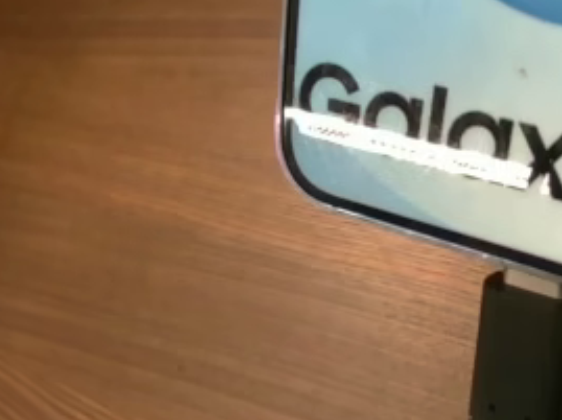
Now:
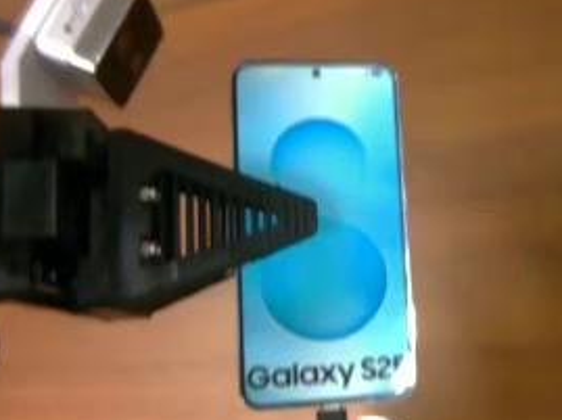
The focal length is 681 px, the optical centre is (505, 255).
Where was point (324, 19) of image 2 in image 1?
out of view
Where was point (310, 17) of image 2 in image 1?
out of view
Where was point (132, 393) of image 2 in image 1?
[271, 199]
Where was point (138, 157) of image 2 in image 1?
moved
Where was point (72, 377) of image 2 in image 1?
[201, 161]
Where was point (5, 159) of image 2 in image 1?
out of view
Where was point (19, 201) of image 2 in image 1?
out of view
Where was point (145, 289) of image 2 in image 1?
moved
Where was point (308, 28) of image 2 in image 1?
out of view
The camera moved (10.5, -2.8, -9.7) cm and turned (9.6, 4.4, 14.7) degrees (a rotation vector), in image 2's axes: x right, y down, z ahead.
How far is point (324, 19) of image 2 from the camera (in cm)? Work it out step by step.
Same point in image 1: out of view, so can't triangulate
Estimated depth ~ 54.8 cm
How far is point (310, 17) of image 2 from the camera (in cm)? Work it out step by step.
Same point in image 1: out of view, so can't triangulate
Estimated depth ~ 55.5 cm
